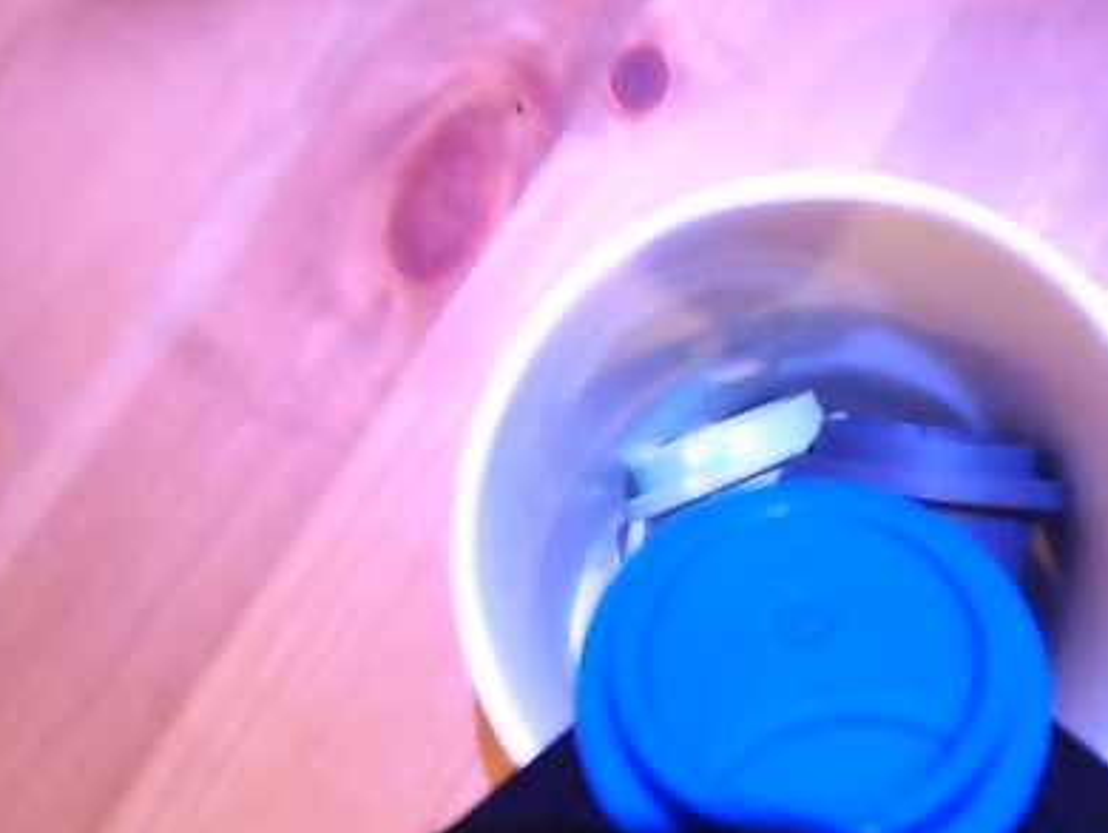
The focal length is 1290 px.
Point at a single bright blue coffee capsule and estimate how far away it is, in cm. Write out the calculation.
Pixel: (813, 703)
Edges: (578, 702), (1049, 702)
Span in pixels = 1049 − 578 = 471 px
True span ≈ 3.1 cm
Distance from the camera = focal length × true span ÷ span in pixels = 1290 × 3.1 ÷ 471 = 8.5 cm
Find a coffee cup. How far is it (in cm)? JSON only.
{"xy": [813, 291], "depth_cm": 17.7}
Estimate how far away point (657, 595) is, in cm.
8.6
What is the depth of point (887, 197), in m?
0.153
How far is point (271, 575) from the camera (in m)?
0.217
